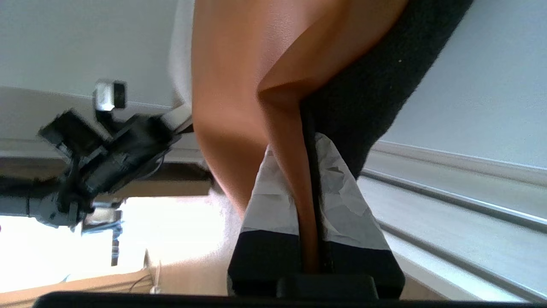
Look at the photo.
What's the range from the camera to the spot at pixel (185, 147)?
about 60.7 cm
What's the range from the camera to the spot at pixel (88, 146)?
about 39.9 cm
What's the range from the camera to the spot at pixel (150, 187)?
about 83.8 cm
Please compute the straight-line distance between the spot at pixel (185, 147) and the spot at pixel (88, 146).
about 22.2 cm
